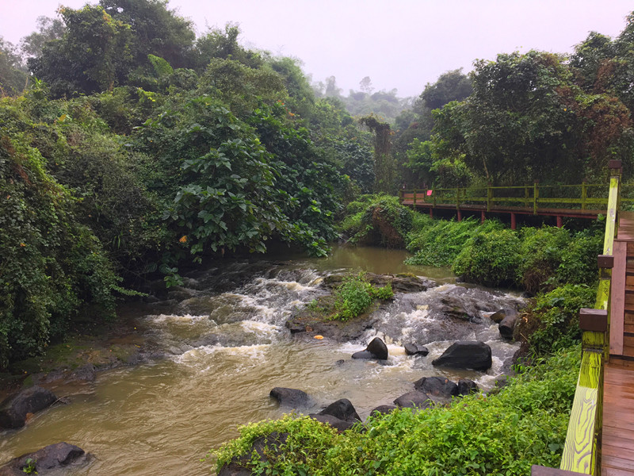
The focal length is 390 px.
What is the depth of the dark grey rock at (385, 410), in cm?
536.3
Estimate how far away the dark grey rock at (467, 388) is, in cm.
609.4
